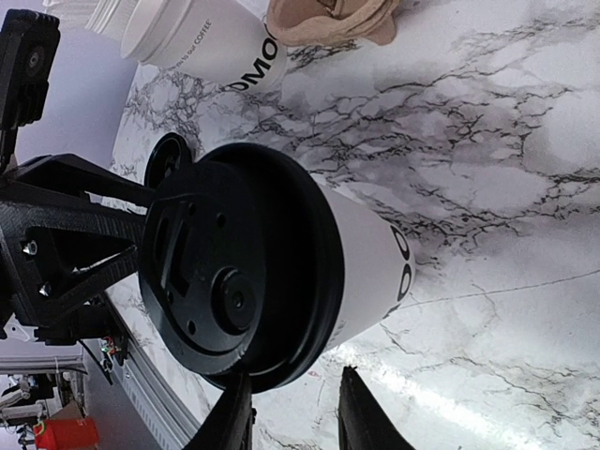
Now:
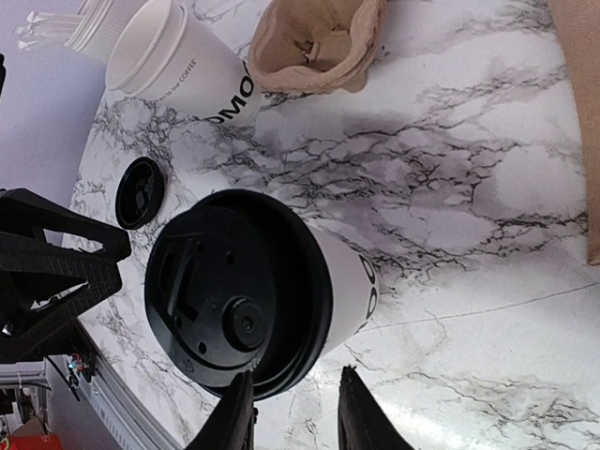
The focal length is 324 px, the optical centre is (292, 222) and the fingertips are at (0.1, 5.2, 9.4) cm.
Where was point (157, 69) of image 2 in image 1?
[170, 32]
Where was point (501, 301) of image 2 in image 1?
[559, 272]
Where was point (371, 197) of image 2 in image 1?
[408, 155]
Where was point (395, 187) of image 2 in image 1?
[434, 142]
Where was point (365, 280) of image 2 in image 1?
[396, 256]
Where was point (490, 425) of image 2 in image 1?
[542, 421]
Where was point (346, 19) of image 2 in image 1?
out of view
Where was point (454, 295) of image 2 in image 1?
[505, 266]
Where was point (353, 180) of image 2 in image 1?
[388, 137]
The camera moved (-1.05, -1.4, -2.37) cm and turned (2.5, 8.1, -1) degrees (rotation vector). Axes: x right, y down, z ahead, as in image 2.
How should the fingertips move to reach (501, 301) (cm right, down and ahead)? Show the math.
In image 1: (559, 272)
Lens distortion: too large to triangulate
Depth ~ 16.0 cm
Right of the camera ~ 12.3 cm
Down from the camera ~ 4.7 cm
Offset = (right, down, depth) - fingertips = (12.3, 4.7, 16.0) - (0.1, 5.2, 9.4) = (12.2, -0.5, 6.6) cm
Would closing now pinch that exact spot? no
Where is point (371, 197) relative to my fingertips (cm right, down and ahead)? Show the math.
In image 1: (408, 155)
Lens distortion: too large to triangulate
Depth ~ 21.7 cm
Right of the camera = (x - centre x) * depth / focal length = (371 - 292) * 21.7 / 324 = 5.3 cm
Down from the camera = (y - centre y) * depth / focal length = (197 - 222) * 21.7 / 324 = -1.7 cm
Offset = (right, down, depth) - fingertips = (5.3, -1.7, 21.7) - (0.1, 5.2, 9.4) = (5.2, -6.9, 12.3) cm
Would closing now pinch that exact spot? no
